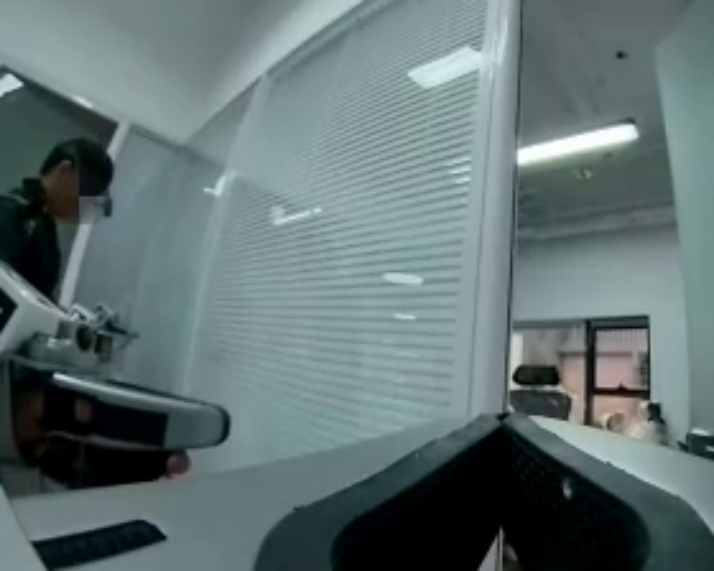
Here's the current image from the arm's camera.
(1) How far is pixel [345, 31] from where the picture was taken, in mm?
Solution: 1267 mm
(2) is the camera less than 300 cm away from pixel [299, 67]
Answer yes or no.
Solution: Yes
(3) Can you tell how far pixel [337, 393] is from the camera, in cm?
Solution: 82.4 cm
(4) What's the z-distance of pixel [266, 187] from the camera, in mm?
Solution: 1362 mm
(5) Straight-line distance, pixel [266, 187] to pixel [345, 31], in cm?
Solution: 63.9 cm
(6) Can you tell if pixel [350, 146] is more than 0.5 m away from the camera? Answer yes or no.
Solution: Yes
